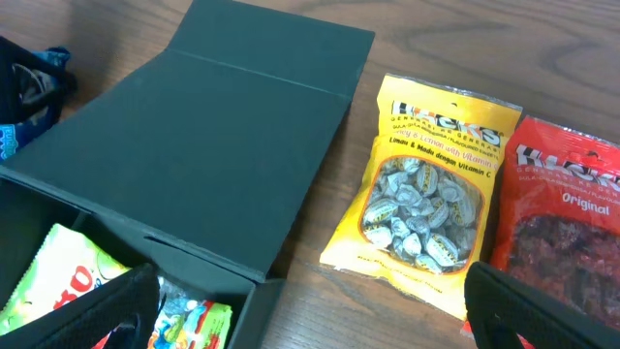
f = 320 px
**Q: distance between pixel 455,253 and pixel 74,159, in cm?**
I get 27.7 cm.

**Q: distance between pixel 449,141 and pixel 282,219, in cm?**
I get 14.3 cm.

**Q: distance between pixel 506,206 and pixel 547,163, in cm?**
I get 4.6 cm.

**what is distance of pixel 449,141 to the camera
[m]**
Depth: 0.241 m.

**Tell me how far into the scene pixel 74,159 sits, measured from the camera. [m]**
0.220 m from the camera.

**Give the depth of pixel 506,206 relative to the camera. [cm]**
The camera is 23.3 cm from pixel 506,206.

